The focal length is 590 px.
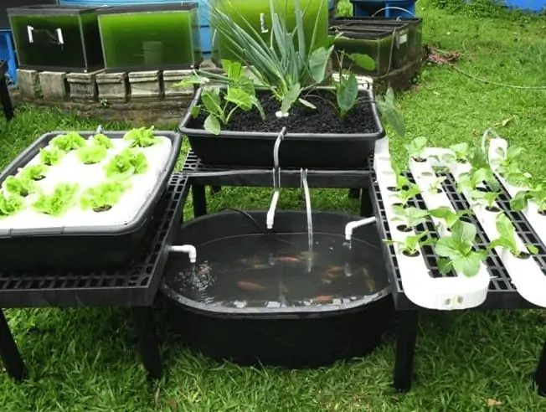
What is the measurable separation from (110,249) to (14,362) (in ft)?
1.55

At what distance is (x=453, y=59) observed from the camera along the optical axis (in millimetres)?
4828

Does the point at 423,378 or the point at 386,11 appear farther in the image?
the point at 386,11

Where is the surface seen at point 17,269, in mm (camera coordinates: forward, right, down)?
(1411, -616, 152)

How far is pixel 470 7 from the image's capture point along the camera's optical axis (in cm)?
716

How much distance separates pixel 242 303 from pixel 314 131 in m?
0.64

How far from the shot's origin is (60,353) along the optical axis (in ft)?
5.43

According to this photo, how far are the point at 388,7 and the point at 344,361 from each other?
4.07m

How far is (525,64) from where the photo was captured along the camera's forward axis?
4.61m

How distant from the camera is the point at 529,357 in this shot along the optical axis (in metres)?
1.61

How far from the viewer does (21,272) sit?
1.42 metres

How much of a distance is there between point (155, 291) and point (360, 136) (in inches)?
31.6

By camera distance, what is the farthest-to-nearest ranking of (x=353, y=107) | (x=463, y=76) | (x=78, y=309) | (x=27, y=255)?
(x=463, y=76)
(x=353, y=107)
(x=78, y=309)
(x=27, y=255)

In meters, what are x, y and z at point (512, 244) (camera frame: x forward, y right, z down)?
(1.34, 0.55, 0.09)

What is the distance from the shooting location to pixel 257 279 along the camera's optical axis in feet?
5.87

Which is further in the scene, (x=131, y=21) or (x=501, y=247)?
(x=131, y=21)

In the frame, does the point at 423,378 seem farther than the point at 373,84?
No

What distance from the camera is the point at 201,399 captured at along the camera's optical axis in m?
1.50

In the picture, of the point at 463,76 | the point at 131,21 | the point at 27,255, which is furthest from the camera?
the point at 463,76

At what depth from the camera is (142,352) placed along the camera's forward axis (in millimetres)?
1490

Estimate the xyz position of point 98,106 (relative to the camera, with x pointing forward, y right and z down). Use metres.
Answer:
(3.38, -1.01, -0.57)

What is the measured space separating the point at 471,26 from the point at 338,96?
196 inches

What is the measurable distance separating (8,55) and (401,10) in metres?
3.13
